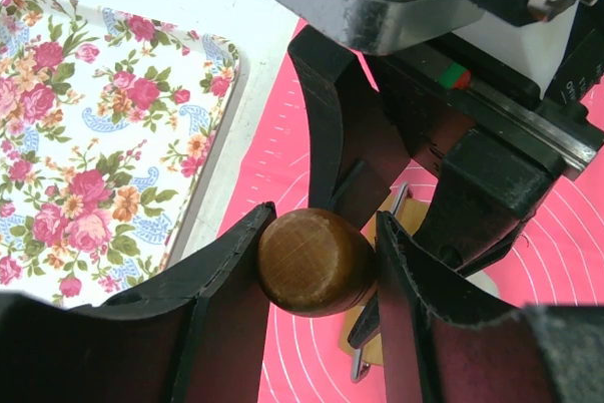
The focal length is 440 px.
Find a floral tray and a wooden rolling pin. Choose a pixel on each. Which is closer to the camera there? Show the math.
Floral tray: at (63, 152), depth ≈ 32.4 cm
Wooden rolling pin: at (315, 253), depth ≈ 10.7 cm
Compare the depths: 10.7 < 32.4
Closer to the camera: wooden rolling pin
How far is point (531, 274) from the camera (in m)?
0.28
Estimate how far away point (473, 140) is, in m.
0.10
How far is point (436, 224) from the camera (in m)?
0.13
